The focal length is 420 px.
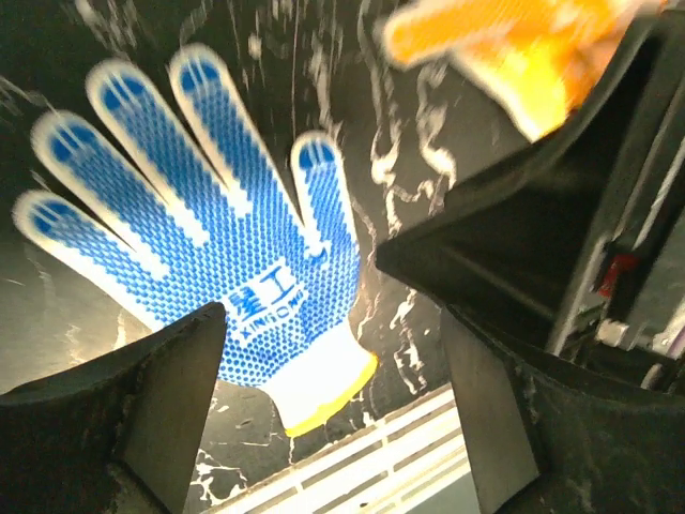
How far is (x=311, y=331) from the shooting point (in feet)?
0.84

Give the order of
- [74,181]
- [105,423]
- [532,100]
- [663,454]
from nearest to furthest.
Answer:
1. [663,454]
2. [105,423]
3. [74,181]
4. [532,100]

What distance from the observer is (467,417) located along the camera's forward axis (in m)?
0.12

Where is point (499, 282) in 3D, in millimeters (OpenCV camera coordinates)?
(54, 7, 137)

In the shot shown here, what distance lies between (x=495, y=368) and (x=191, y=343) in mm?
80

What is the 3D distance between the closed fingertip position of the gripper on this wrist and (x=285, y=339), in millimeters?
107

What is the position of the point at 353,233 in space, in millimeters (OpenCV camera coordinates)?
(12, -17, 262)

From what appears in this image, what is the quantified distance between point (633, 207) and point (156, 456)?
12.4 cm

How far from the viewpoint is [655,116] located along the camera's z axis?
8.6 cm

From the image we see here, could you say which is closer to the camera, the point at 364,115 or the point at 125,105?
the point at 125,105

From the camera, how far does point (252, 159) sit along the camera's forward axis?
221 millimetres

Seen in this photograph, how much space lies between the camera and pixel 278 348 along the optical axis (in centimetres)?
24.8

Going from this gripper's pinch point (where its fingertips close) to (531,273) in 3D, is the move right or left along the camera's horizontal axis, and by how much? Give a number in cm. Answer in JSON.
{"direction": "right", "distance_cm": 6.2}

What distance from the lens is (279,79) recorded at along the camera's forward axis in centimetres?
22.5

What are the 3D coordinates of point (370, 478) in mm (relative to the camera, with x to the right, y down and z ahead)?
(28, 166, 318)

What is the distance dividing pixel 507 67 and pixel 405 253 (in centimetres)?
19.4

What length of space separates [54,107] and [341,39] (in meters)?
0.15

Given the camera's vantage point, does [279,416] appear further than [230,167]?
Yes

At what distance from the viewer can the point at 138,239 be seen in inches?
8.13

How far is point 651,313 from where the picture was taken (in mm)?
123

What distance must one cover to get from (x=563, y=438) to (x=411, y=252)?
99 millimetres

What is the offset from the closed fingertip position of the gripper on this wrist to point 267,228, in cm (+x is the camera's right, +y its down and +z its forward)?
(-3.6, -3.6, 8.3)

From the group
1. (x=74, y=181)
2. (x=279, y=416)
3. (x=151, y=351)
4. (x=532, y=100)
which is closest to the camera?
(x=151, y=351)

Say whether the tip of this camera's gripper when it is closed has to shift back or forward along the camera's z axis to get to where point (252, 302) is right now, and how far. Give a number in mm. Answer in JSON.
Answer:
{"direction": "forward", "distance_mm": 88}

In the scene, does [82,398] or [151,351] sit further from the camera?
[151,351]

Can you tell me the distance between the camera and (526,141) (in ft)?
1.03

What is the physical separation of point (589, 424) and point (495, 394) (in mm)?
38
